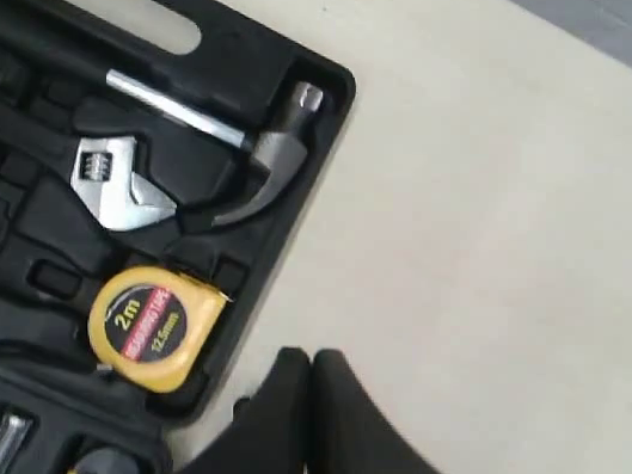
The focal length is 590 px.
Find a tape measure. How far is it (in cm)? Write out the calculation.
Position in the image: (142, 326)
Edge pixels: (97, 296), (201, 348)
Span in the image = √((201 - 97)² + (348 - 296)²) = 116 px
Real span ≈ 5.5 cm
Distance from the camera = focal length × real span / span in the image = 590 × 5.5 / 116 = 28.0 cm
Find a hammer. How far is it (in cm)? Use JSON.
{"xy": [263, 148], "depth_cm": 30.5}
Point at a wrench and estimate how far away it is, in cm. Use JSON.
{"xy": [111, 184], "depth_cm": 29.2}
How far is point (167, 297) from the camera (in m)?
0.283
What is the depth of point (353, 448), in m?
0.079
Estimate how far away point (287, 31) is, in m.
0.331
